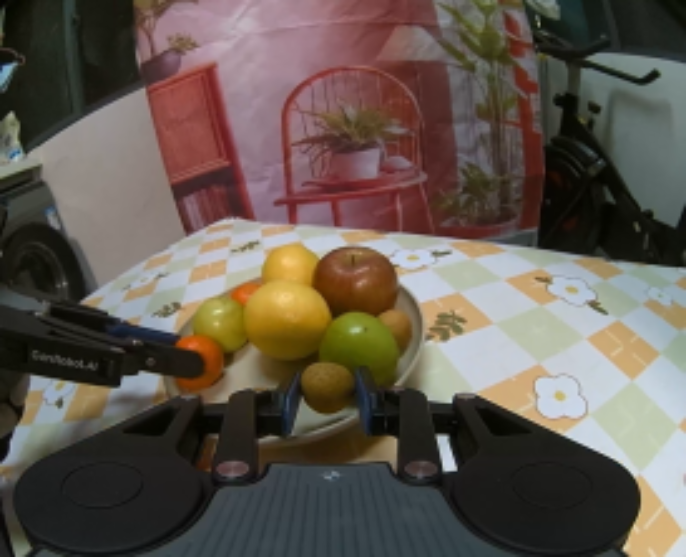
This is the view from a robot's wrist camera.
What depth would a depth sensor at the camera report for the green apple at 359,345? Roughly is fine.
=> From where the picture was taken, the green apple at 359,345 is about 7 inches away.
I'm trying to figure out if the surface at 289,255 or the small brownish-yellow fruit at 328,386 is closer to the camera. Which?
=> In the comparison between the surface at 289,255 and the small brownish-yellow fruit at 328,386, the closer to the camera is the small brownish-yellow fruit at 328,386.
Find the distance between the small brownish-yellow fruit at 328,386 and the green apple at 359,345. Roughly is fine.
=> The direct distance between the small brownish-yellow fruit at 328,386 and the green apple at 359,345 works out to 2 inches.
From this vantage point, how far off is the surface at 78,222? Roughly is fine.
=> The surface at 78,222 has a depth from the camera of 39 inches.
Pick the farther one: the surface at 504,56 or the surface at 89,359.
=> Seen from the camera, of the surface at 504,56 and the surface at 89,359 the further one is the surface at 504,56.
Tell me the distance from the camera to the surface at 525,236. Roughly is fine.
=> In camera coordinates, the surface at 525,236 has a depth of 41 inches.
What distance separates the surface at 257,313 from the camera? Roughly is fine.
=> The distance between the camera and the surface at 257,313 comes out to 8 inches.
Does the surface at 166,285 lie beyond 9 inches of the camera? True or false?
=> true
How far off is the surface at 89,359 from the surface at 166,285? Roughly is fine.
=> The distance of the surface at 166,285 from the surface at 89,359 is about 12 inches.
